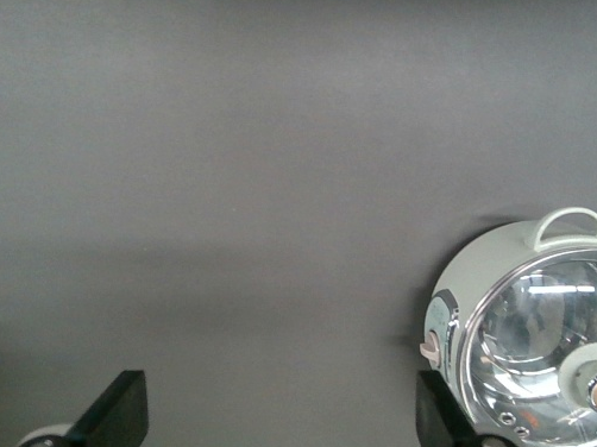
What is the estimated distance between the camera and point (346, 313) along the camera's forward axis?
59.2cm

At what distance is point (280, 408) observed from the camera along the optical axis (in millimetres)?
623

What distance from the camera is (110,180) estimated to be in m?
0.565

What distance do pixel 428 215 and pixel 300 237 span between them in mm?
160

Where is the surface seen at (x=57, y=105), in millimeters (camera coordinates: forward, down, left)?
(548, -141, 287)

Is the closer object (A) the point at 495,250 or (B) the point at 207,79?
(A) the point at 495,250

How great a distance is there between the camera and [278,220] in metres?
0.569

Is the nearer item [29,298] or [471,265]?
[471,265]

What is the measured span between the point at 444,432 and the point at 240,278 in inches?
19.04

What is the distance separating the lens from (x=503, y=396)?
0.514 meters

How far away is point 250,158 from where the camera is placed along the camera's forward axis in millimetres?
554

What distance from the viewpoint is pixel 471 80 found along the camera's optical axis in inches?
20.82

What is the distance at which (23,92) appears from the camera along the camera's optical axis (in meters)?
0.546

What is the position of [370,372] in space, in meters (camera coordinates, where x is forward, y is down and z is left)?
(0.609, 0.198, -0.095)

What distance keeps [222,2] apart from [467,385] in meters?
0.497

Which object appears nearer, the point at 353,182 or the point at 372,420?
the point at 353,182

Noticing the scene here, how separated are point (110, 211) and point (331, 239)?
10.91 inches

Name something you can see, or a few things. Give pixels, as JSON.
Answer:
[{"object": "pot", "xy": [561, 347]}]
